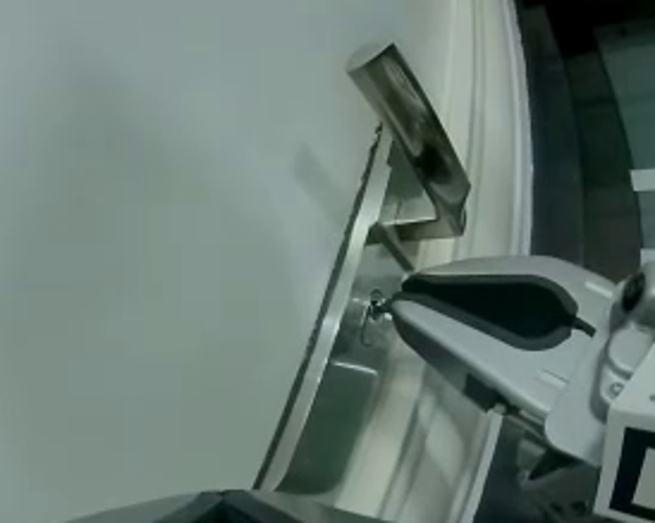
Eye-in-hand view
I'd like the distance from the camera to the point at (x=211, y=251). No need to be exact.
Approximately 16 centimeters.
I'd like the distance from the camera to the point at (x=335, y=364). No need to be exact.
Approximately 21 centimeters.
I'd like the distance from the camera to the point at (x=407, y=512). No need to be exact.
Approximately 23 centimeters.
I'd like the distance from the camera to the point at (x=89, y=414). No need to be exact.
Approximately 11 centimeters.
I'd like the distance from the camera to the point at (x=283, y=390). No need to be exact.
Approximately 19 centimeters.
